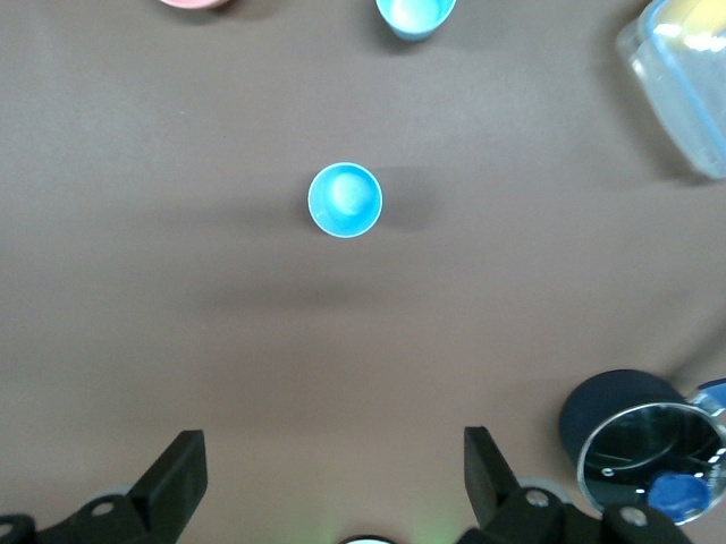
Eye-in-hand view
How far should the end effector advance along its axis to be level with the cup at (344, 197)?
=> That'd be 36.0 cm.
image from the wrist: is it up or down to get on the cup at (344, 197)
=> Up, toward the cup at (344, 197).
